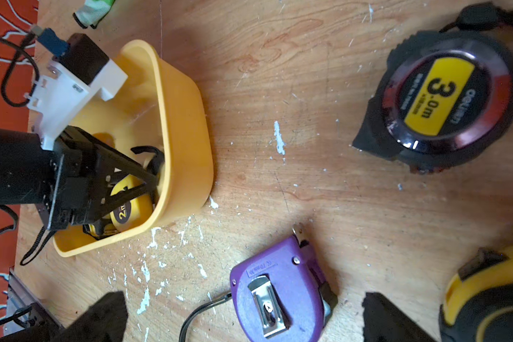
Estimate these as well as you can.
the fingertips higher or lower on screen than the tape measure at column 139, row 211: lower
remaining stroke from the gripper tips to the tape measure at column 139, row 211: 0.16 m
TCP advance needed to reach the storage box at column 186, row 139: 0.13 m
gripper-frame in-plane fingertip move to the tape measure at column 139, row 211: 0.12 m left, 0.07 m down
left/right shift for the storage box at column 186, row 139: 0.05 m left
